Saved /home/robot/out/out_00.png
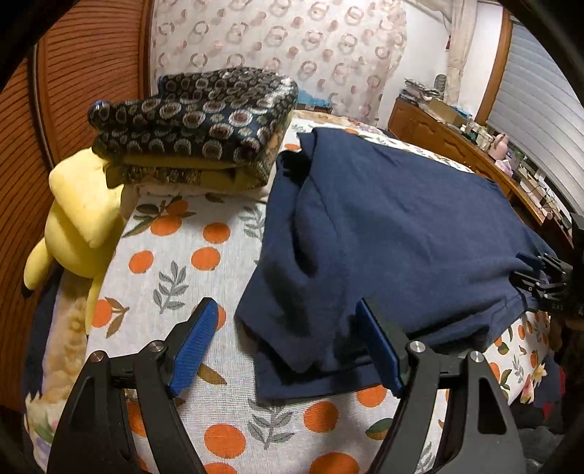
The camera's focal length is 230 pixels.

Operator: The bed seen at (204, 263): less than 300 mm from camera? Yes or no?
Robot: Yes.
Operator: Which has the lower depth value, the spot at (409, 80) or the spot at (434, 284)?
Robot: spot at (434, 284)
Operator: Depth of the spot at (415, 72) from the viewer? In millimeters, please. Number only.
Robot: 1357
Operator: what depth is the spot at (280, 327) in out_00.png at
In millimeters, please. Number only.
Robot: 106
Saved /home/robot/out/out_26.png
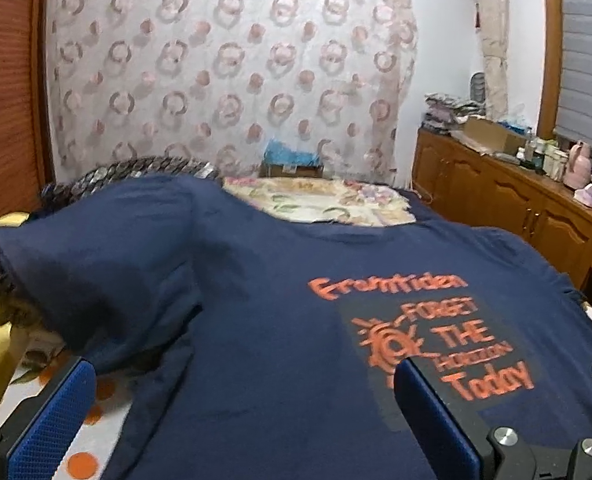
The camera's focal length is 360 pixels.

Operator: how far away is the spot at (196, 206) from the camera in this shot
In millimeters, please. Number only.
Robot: 332
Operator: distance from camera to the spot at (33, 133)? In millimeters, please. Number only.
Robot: 892
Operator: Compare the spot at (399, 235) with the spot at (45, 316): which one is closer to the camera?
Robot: spot at (45, 316)
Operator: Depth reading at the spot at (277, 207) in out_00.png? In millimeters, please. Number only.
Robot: 168
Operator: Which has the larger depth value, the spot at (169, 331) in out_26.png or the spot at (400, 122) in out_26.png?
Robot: spot at (400, 122) in out_26.png
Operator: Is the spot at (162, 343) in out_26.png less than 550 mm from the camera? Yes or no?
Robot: Yes.
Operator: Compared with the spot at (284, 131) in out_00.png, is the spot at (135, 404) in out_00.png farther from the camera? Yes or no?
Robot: No.
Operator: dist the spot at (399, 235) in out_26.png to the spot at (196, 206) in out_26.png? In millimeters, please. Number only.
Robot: 258
